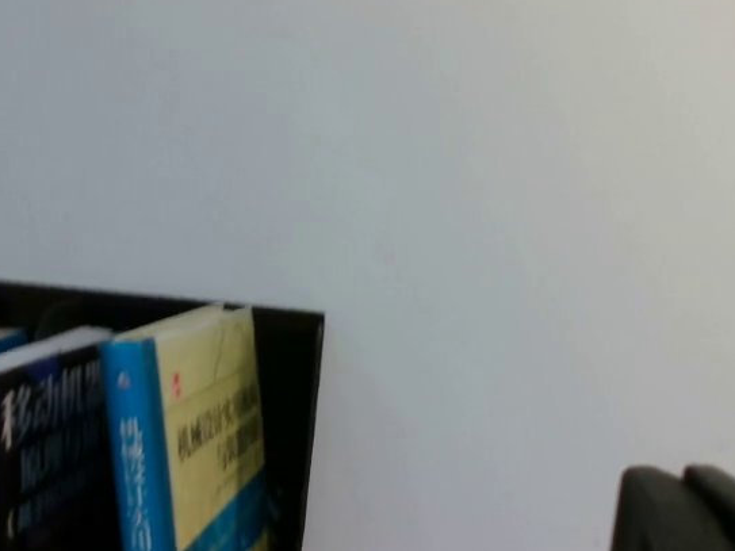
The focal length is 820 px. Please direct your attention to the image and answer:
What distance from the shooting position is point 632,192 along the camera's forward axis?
0.386 metres

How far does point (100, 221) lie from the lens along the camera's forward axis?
41.8cm

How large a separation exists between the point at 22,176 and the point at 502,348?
10.15 inches

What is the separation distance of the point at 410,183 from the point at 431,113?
3.4 centimetres

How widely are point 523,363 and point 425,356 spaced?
4.7cm

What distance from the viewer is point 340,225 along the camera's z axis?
1.325 feet

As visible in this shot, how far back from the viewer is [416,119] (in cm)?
39.4

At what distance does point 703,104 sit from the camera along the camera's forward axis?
37.8 cm

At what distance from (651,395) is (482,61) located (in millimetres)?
178

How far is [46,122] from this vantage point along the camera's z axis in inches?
16.38

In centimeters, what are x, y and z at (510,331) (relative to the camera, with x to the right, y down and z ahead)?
(7.0, 2.7, 40.0)

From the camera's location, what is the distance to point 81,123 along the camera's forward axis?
1.358ft

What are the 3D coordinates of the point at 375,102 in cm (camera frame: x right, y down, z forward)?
(0.4, -8.2, 39.5)

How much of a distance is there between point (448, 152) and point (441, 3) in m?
0.067

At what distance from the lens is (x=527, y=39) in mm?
384

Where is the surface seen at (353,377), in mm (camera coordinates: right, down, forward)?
(-7, 51, 413)

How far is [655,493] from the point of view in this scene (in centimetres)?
10.4

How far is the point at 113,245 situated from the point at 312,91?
12.8cm
